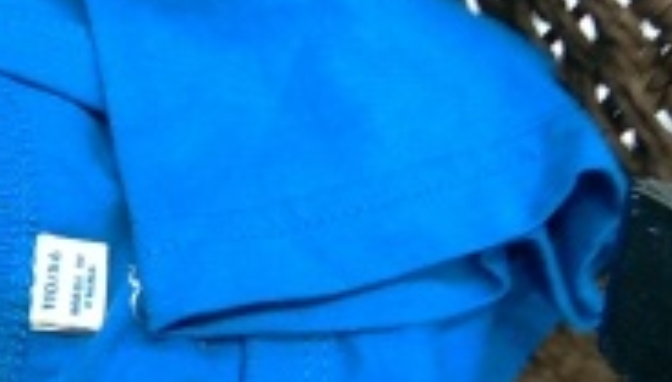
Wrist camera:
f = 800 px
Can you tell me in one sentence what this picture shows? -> A close-up of bright blue fabric, apparently a garment with a stitched hem and a small white label, lying near a brown surface with light gaps and a dark object at the right edge.
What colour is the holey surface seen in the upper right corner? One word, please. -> Brown
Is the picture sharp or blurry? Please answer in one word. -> Blurry
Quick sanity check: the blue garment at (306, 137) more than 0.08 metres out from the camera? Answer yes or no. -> Yes.
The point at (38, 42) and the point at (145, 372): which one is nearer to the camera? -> point at (145, 372)
